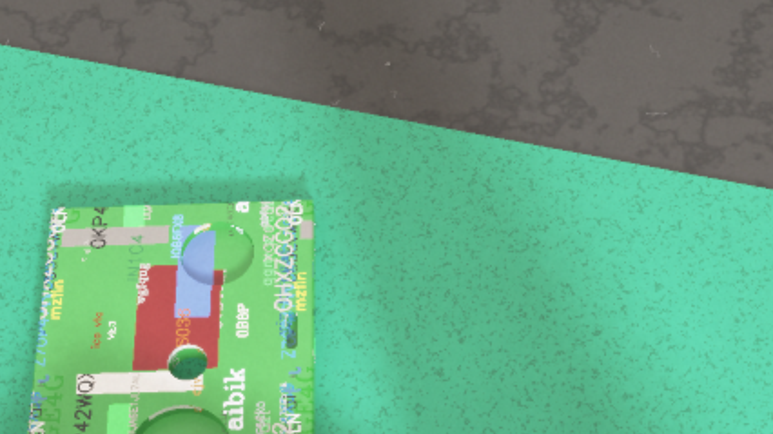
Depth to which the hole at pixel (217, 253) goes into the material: 0.004 m
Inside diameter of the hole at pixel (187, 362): 0.014 m
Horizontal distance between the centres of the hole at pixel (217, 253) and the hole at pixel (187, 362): 0.044 m
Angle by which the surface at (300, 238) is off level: 0°
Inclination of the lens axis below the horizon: 58°
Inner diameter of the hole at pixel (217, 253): 0.026 m
